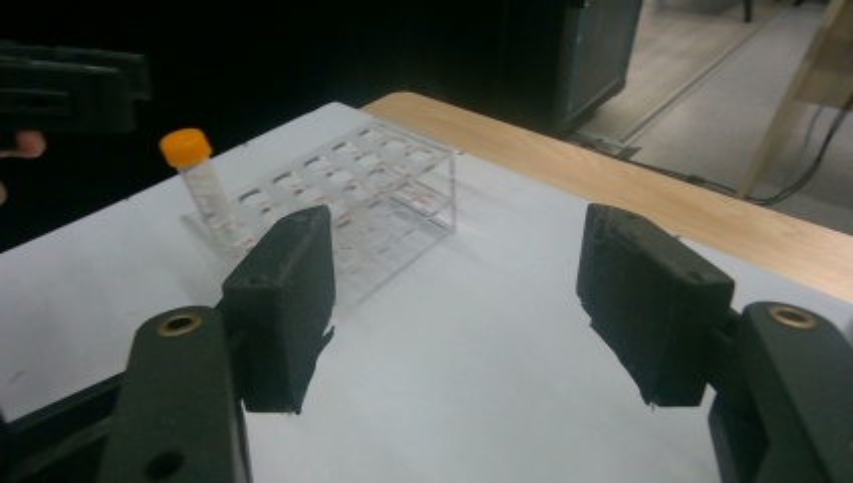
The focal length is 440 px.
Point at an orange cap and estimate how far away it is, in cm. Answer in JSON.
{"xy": [186, 145], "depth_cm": 21.9}
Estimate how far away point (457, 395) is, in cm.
23.6
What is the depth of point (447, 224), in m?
0.339
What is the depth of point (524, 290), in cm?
28.6
